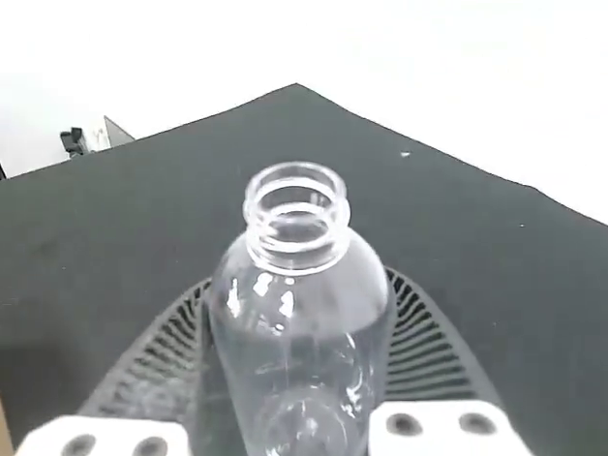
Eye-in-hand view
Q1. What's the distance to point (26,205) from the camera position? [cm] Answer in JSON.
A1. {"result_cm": 31.2}

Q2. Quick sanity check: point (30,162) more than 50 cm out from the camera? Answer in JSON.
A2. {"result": true}

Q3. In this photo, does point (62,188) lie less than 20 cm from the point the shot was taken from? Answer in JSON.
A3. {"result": false}

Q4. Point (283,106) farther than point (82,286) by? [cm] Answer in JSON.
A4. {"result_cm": 16.6}

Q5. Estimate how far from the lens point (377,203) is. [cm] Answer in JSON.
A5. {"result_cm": 31.6}

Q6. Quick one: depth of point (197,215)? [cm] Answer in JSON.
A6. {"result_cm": 30.5}

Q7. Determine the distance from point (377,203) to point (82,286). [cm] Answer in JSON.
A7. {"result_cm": 19.8}

